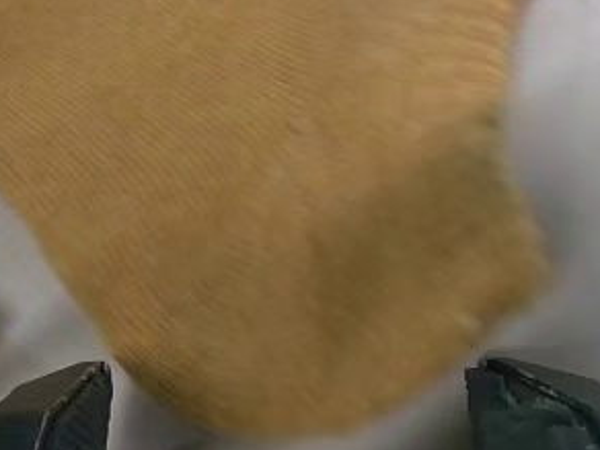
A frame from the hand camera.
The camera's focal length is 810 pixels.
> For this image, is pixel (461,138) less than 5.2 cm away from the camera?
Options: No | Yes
No
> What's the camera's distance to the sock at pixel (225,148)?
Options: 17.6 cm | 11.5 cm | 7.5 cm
11.5 cm
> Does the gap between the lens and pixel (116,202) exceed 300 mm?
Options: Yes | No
No
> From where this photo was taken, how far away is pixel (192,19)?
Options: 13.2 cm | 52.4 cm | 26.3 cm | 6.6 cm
13.2 cm
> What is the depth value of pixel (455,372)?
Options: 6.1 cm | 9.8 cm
9.8 cm
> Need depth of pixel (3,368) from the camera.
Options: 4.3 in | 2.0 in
4.3 in
